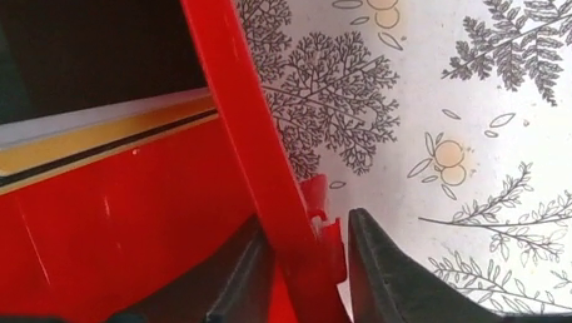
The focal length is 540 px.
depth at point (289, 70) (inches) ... 7.4
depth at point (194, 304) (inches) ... 3.3
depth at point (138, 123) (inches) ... 6.1
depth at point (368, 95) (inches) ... 7.4
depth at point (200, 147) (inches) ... 7.7
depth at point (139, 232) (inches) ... 8.0
